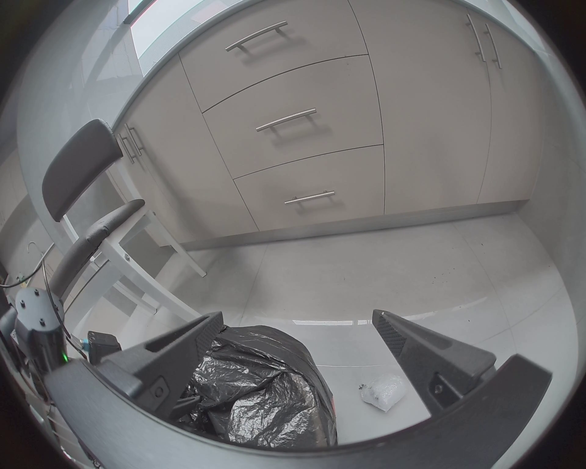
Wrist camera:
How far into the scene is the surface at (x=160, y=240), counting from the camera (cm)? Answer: 80.7 centimeters
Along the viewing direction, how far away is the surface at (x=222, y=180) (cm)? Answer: 49.0 centimeters
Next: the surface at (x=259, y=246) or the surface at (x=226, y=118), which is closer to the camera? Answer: the surface at (x=226, y=118)
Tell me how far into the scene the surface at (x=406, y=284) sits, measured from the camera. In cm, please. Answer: 38.8 centimeters
